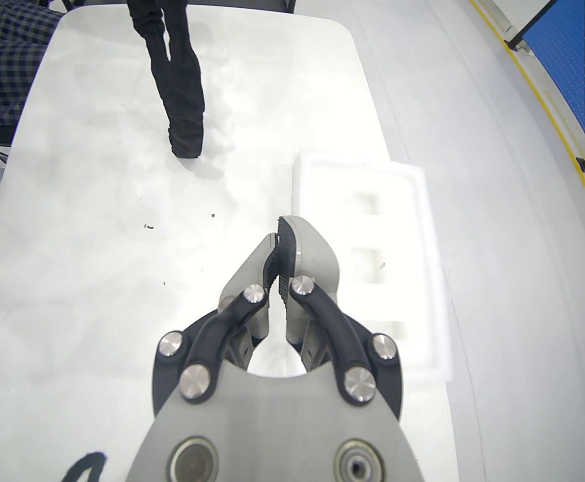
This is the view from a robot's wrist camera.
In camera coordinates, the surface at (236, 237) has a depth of 30 cm.
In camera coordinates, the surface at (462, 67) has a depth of 156 cm.
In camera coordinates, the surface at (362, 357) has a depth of 6 cm.
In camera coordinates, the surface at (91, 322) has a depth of 25 cm.
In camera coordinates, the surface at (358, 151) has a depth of 37 cm.
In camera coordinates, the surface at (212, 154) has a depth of 33 cm.
